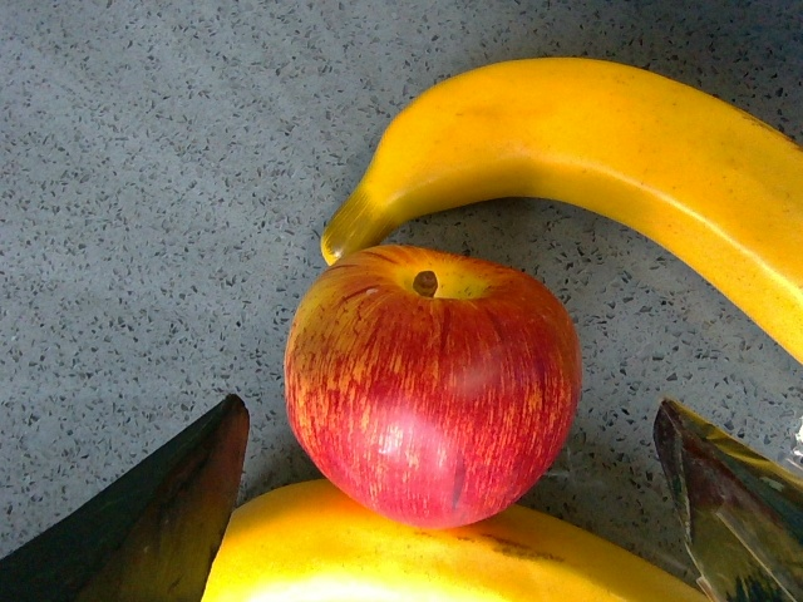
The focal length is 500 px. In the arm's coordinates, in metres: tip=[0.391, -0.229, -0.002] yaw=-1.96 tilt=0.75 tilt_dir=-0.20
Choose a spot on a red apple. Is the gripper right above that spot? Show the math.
Red apple: pixel (433, 400)
Where the gripper would land: (445, 413)
Gap right in the picture ≈ -0.002 m
Gap up in the picture ≈ 0.002 m
Picture right, in the arm's axes = (cos(yaw), sin(yaw)) = (cos(-1.96), sin(-1.96)) = (-0.379, -0.925)
Picture up, in the arm's axes = (-sin(yaw), cos(yaw)) = (0.925, -0.379)
Move = gap right * picture right + gap up * picture up = -0.002 * (-0.379, -0.925) + 0.002 * (0.925, -0.379) = (0.003, 0.001) m
Target = tip + move = (0.391, -0.229) + (0.003, 0.001) = (0.394, -0.228) m
Distance to move = sqrt(0.003^2 + 0.001^2) = 0.003 m
Lined up (within 0.02 m)? 0.003 < 0.02, so yes
